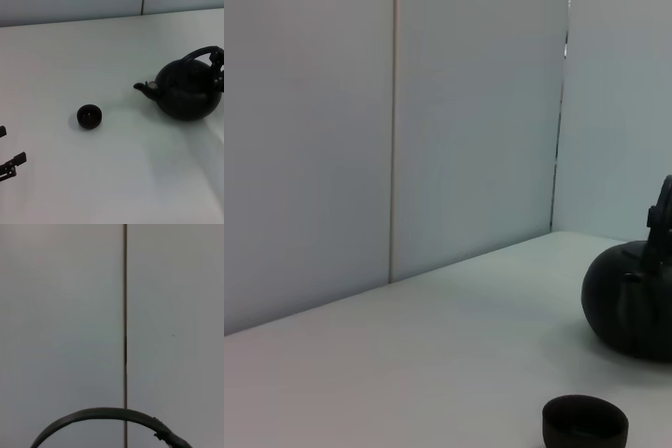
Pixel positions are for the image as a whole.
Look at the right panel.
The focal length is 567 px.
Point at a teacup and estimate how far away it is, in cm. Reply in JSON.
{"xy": [584, 422], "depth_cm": 36.2}
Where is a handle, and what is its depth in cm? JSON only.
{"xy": [670, 200], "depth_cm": 45.4}
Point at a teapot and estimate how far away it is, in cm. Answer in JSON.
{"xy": [660, 303], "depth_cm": 44.2}
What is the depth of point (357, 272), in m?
0.614
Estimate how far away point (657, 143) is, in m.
0.887
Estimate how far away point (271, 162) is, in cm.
50.6
